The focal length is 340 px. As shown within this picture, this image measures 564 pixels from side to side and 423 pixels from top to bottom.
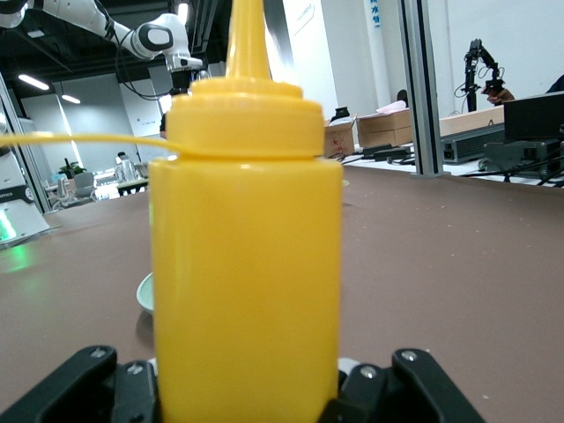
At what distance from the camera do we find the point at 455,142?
0.801 meters

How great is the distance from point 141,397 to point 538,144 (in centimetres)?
67.4

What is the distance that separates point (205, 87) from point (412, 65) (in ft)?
2.228

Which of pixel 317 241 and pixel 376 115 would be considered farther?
pixel 376 115

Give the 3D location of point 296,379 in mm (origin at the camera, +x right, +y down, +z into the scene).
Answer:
(3, 41, 84)

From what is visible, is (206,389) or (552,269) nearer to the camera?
(206,389)

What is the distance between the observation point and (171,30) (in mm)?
890

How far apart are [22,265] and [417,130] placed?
2.706 ft

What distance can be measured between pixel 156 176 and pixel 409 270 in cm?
29.4

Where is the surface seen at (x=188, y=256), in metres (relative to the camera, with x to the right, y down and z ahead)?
(-0.022, 0.010, 0.078)

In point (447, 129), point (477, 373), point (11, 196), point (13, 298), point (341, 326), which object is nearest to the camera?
point (477, 373)

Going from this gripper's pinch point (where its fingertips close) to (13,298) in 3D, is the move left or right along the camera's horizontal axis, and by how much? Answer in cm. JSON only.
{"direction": "left", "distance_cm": 37.4}

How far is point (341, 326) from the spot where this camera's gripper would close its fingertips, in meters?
0.114

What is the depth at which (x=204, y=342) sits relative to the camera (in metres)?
0.079

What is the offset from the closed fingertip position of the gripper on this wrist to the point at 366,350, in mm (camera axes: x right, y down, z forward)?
(66, 33, 65)

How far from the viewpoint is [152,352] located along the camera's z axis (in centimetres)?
27.7

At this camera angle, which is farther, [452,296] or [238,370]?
[452,296]

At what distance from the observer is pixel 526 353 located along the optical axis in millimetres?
197

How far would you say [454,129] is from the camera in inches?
41.85

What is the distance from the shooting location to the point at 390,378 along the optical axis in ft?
0.343

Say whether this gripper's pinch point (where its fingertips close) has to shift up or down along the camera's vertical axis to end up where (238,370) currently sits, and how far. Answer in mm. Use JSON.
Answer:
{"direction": "up", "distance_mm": 23}

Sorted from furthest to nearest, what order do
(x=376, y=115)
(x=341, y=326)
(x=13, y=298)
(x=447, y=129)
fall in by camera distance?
(x=376, y=115), (x=447, y=129), (x=13, y=298), (x=341, y=326)

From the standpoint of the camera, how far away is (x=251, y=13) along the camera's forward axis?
86 mm

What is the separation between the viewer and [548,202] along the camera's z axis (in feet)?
1.410

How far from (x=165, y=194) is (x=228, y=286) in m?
0.026

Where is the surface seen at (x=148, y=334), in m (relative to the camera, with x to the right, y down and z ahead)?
(-0.123, 0.110, 0.307)

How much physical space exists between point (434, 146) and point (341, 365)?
0.654m
